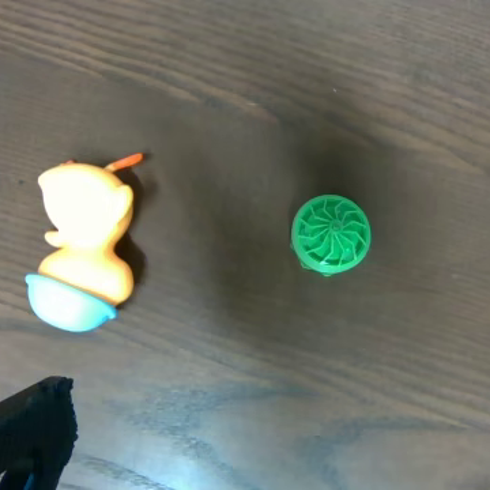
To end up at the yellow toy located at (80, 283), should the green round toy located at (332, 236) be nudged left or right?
left
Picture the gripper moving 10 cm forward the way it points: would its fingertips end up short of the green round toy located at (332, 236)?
yes
